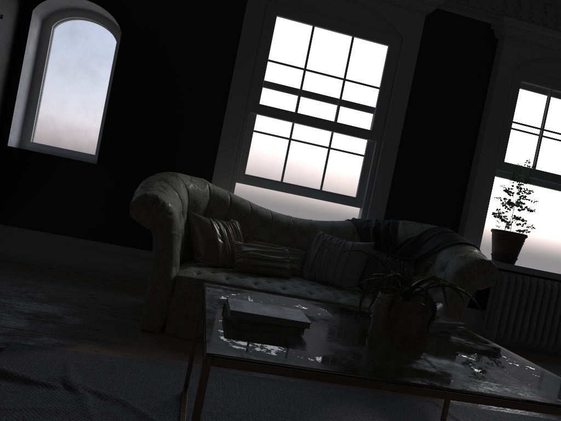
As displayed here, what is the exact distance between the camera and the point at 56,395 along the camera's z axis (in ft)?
7.03

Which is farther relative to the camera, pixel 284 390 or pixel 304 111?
pixel 304 111

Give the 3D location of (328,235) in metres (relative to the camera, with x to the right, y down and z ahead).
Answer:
(0.43, 0.14, 4.34)

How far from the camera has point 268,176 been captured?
16.5 ft

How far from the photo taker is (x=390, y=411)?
2.75 meters

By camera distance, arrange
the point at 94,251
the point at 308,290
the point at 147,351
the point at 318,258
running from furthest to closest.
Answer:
the point at 94,251 > the point at 318,258 > the point at 308,290 > the point at 147,351

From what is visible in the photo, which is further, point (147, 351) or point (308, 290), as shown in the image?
point (308, 290)

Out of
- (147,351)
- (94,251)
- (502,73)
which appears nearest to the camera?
(147,351)

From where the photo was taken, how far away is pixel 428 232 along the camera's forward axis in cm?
429

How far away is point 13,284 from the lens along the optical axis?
3854 mm

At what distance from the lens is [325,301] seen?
352cm

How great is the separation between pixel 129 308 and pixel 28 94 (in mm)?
2621

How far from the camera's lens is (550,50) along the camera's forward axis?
5.33m

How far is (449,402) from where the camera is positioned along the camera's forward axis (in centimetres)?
268

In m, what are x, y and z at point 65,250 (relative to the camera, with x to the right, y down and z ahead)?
(-2.11, 0.30, 4.76)

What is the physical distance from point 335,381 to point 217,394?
1.23 meters

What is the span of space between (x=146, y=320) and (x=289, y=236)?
5.20 ft

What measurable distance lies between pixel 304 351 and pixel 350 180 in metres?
3.74

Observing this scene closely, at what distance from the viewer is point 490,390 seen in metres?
1.57

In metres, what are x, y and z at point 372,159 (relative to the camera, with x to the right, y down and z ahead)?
(0.97, -0.64, 5.14)

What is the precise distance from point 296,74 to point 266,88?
348mm

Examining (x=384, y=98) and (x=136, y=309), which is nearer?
(x=136, y=309)

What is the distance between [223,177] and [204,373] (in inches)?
141
